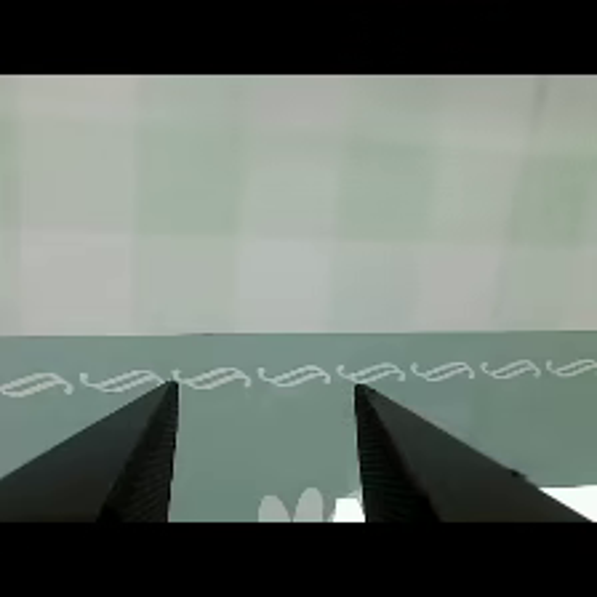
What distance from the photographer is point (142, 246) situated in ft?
0.784

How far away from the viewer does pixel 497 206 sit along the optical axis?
10.70 inches

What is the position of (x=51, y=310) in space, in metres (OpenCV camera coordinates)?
(-0.084, 0.001, 0.237)

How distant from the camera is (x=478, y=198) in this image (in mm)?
269

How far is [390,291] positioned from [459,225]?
1.60 inches

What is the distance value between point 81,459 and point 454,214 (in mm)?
218

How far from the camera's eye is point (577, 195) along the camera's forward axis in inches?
11.04

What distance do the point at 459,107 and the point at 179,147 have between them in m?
0.113

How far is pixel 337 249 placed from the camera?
0.849 feet

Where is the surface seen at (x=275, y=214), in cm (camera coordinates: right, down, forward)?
(-0.1, -3.7, 24.8)

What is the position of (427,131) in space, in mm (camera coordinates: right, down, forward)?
(60, -71, 255)

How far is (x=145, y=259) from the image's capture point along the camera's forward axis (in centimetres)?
24.0

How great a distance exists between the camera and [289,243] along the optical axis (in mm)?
253

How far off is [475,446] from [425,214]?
4.54 inches

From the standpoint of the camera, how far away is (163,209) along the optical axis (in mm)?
237

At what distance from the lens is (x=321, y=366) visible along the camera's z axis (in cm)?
27.1

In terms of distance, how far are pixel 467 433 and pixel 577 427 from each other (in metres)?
0.061

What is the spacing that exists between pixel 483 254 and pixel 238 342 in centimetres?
11.3
